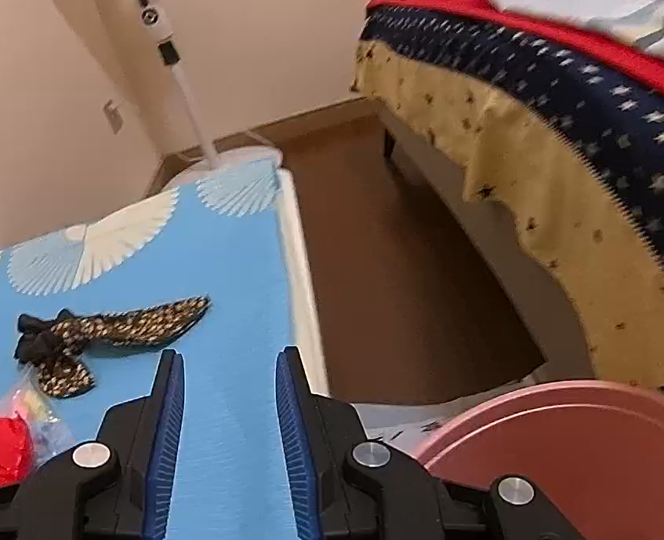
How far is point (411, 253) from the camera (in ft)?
3.125

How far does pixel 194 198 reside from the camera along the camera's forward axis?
1.796 ft

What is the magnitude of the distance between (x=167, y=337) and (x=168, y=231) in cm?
18.8

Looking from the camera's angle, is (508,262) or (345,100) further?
(345,100)

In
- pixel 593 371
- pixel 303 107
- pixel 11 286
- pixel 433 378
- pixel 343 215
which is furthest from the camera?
pixel 303 107

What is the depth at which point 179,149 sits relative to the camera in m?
1.527

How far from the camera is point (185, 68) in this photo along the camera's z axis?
1.376m

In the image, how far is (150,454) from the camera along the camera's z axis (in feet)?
0.256

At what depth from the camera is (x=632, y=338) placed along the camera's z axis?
0.971 feet

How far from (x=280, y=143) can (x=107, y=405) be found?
1.355 meters

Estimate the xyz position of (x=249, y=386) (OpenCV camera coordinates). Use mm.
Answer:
(-50, 73, 294)

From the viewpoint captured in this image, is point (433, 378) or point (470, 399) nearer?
point (470, 399)

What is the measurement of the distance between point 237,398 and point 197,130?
1176 millimetres

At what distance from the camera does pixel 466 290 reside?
2.699 feet

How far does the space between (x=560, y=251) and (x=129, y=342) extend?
0.372 meters

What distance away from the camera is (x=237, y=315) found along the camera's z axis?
0.356 metres

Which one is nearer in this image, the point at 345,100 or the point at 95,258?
the point at 95,258

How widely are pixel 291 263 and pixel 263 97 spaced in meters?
1.236

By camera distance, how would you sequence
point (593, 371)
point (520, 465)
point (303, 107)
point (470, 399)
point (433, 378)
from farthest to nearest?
1. point (303, 107)
2. point (433, 378)
3. point (470, 399)
4. point (593, 371)
5. point (520, 465)

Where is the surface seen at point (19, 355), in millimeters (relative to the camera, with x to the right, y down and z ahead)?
(-258, 77, 340)

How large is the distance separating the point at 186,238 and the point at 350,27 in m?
1.211

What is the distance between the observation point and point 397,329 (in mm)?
793

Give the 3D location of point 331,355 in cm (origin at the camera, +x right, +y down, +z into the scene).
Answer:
(0.1, 13.7, 77.7)
